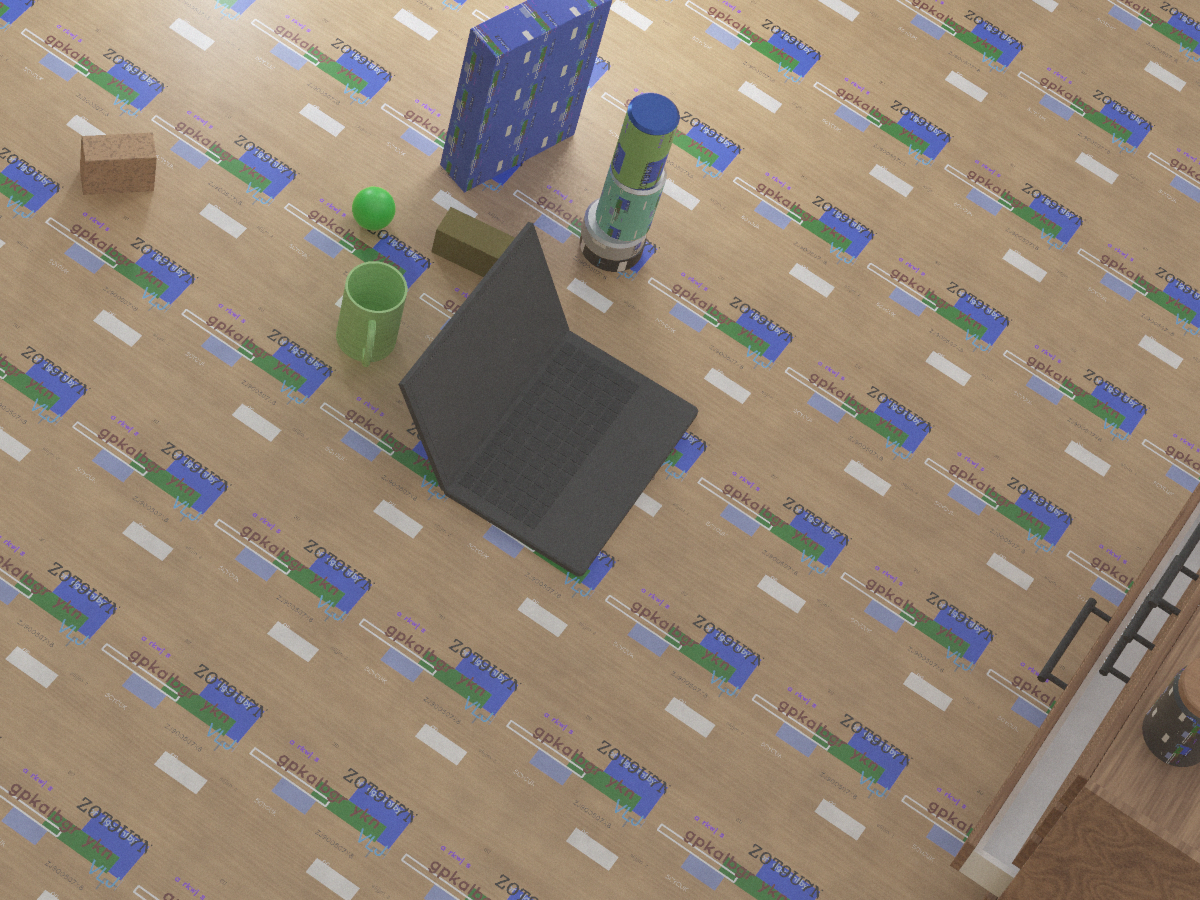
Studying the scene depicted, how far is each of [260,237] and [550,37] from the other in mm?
459

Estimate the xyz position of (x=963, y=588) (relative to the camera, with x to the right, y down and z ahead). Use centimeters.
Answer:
(45.9, 17.5, 367.9)

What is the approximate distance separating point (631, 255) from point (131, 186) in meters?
0.65

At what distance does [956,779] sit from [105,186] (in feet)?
4.31

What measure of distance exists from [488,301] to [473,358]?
73mm

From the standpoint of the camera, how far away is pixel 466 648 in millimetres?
3508

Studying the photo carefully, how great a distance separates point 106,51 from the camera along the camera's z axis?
12.705ft

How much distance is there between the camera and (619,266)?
3821mm

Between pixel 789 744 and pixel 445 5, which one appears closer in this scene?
pixel 789 744

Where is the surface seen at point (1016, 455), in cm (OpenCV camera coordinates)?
(54.4, 0.7, 380.0)

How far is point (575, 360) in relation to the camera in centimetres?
373.8

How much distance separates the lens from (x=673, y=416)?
372.0cm

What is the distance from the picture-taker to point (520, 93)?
3738 millimetres

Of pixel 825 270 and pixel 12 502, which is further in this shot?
pixel 825 270

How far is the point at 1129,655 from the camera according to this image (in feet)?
11.66

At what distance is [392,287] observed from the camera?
3.67 m

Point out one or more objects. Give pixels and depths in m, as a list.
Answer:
- block [469, 242]: 3.754 m

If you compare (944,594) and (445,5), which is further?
(445,5)
